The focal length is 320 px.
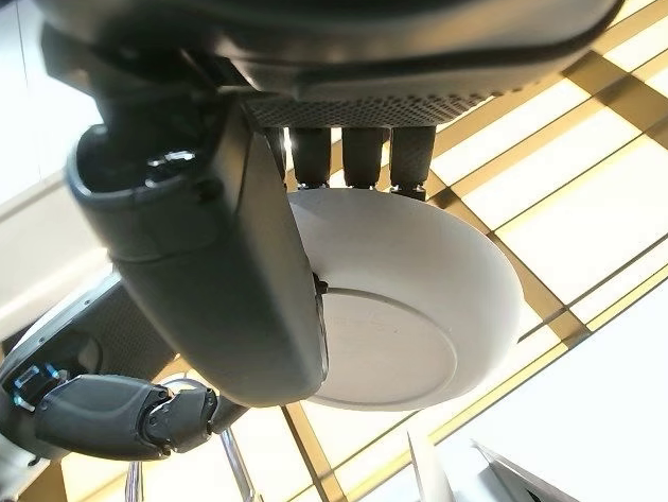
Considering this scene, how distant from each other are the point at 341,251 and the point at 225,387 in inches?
2.16

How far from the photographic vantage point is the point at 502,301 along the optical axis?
0.12 meters

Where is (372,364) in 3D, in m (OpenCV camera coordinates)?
(0.017, 0.050, 0.140)

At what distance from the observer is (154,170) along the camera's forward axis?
0.05 meters

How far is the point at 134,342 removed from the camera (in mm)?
164

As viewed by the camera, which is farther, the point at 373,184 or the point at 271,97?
the point at 373,184

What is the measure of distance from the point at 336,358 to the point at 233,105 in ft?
0.37

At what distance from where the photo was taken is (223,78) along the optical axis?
5.0 cm

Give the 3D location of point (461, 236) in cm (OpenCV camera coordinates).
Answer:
(4.6, -0.5, 11.6)

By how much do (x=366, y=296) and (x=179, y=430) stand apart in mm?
94

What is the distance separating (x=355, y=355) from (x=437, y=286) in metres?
0.05

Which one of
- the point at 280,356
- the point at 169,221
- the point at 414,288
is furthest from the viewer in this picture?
the point at 414,288

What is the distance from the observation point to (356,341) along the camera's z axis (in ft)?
0.42

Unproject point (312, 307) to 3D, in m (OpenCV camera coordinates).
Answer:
(-0.006, 0.014, 0.082)

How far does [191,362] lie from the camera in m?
0.07

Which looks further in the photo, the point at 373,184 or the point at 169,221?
the point at 373,184

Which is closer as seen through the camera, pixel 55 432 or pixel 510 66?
pixel 510 66

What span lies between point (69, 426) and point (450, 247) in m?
0.17

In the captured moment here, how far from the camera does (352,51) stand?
0.04m

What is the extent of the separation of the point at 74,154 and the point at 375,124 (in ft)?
0.21

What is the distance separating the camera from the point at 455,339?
119 millimetres

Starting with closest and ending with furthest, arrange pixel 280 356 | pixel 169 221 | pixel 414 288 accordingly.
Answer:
pixel 169 221 → pixel 280 356 → pixel 414 288

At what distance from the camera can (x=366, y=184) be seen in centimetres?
14.0
